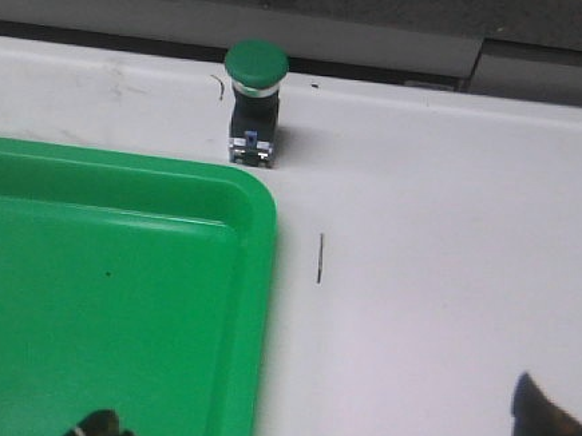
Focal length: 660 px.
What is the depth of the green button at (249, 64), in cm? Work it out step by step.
Physical size ≈ 3.6 cm
Opposite edges: (225, 64), (286, 64)
Size in the image = 286 − 225 = 61 px
Depth = focal length × physical size ÷ size in the image = 660 × 3.6 ÷ 61 = 39.0 cm
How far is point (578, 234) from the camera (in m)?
0.443
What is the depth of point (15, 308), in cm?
36.8
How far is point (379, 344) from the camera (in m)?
0.380
